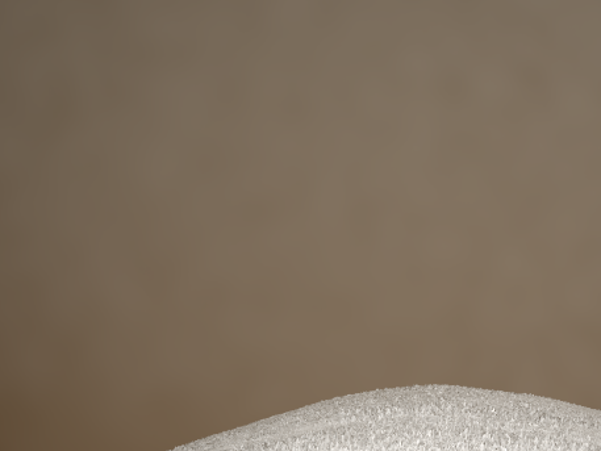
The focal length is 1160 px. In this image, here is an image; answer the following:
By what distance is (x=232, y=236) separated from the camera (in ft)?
10.4

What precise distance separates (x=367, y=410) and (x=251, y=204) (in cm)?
258

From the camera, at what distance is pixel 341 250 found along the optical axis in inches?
123

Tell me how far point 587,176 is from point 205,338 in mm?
1108

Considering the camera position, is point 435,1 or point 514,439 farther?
point 435,1

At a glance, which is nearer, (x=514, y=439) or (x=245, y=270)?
(x=514, y=439)

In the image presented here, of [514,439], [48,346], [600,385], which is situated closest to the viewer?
[514,439]

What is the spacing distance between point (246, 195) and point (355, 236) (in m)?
0.32

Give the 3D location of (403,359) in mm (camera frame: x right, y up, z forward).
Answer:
(272, -354, 3075)

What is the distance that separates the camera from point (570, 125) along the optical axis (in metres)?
3.07

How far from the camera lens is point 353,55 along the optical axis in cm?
317

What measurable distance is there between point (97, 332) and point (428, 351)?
895 mm

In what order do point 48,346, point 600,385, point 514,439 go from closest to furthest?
point 514,439 → point 600,385 → point 48,346

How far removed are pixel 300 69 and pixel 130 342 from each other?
874 mm

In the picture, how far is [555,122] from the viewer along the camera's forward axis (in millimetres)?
3077

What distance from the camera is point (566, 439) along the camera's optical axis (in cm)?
48

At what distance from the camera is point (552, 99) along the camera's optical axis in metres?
3.08

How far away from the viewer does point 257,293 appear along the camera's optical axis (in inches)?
124

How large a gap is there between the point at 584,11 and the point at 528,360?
3.12 ft

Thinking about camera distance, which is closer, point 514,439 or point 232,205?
point 514,439

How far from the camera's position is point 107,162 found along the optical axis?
3.23 m

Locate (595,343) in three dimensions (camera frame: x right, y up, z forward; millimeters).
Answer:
(769, -309, 3011)

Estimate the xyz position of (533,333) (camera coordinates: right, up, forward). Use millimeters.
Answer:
(611, -283, 3033)
